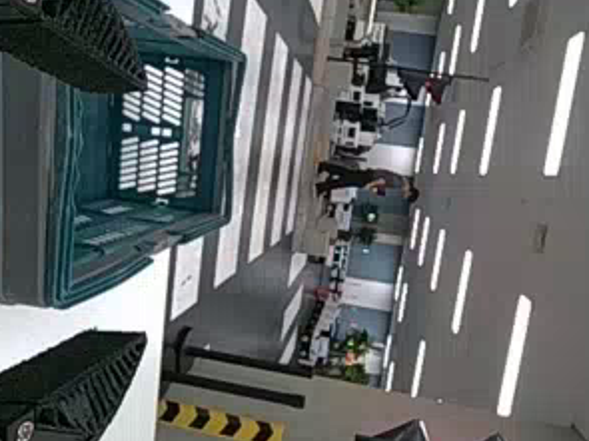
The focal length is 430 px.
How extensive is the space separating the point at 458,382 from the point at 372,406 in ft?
11.861

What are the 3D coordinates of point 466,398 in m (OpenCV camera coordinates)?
(2.166, 2.241, 5.417)

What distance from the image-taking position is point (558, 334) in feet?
10.932

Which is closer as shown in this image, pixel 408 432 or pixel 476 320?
pixel 408 432

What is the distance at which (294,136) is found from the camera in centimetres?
564.2

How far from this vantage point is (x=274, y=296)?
6.044 m

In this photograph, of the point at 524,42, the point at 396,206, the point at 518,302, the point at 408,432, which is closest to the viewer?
the point at 408,432

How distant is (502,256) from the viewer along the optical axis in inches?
194.83

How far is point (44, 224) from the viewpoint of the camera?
0.243m

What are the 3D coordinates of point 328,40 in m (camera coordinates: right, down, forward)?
(0.509, -2.678, 6.360)

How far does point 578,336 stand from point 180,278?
280.1cm

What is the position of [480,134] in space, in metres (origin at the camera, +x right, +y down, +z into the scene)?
(3.023, -1.400, 6.917)

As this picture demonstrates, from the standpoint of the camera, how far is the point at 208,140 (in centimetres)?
51.6

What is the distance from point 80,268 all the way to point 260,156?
391.5 centimetres

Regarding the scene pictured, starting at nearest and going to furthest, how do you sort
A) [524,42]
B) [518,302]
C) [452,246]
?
[518,302]
[524,42]
[452,246]

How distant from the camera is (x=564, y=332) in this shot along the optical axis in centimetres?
324.3

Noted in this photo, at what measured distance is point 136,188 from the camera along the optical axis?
1.798ft

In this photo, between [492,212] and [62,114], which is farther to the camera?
[492,212]

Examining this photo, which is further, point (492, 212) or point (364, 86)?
point (364, 86)

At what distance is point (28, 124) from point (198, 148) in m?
0.302

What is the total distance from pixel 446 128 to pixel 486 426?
8.162 metres

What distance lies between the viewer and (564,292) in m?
3.336

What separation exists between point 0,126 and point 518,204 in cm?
513.7
